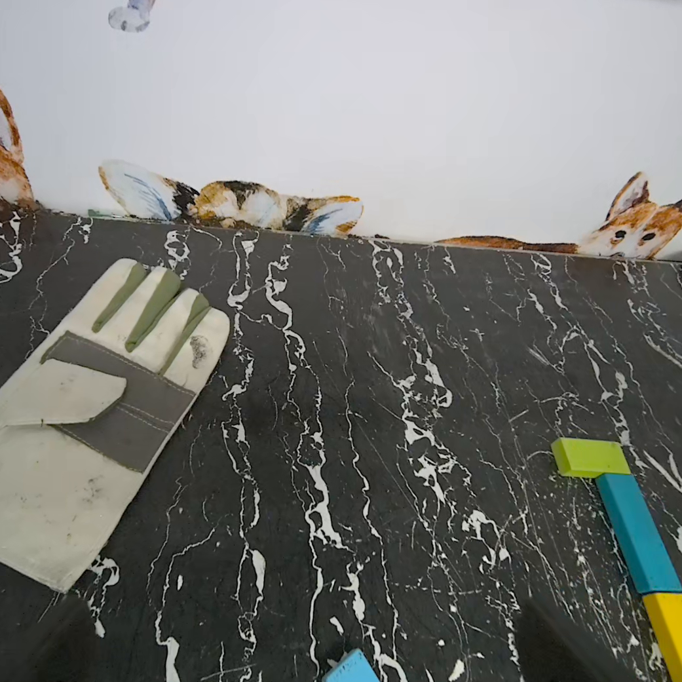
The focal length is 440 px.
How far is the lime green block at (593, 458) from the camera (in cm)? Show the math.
Actual span ≈ 6.7 cm
Opposite edges: (554, 456), (626, 461)
Apparent span = √((626 - 554)² + (461 - 456)²) = 72 px
Depth = focal length · actual span / apparent span = 440 · 6.7 / 72 = 40.9 cm
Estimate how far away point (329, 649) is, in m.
0.290
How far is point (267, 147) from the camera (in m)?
0.456
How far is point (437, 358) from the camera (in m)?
0.440
